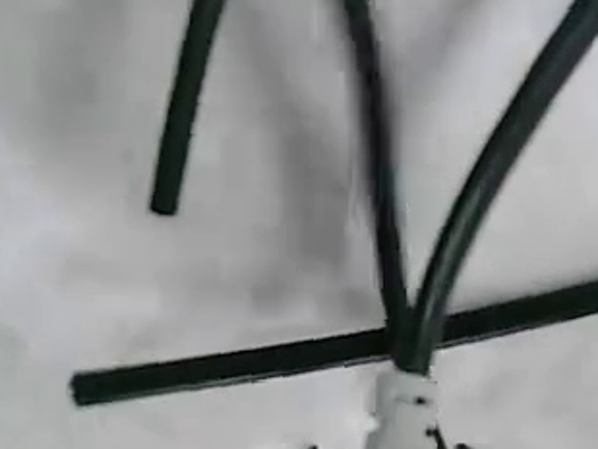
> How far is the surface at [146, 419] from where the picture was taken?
Depth: 146 mm.
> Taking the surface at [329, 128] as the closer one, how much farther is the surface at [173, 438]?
Around 31 mm deeper.
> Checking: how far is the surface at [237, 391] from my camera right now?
Roughly 140 mm.
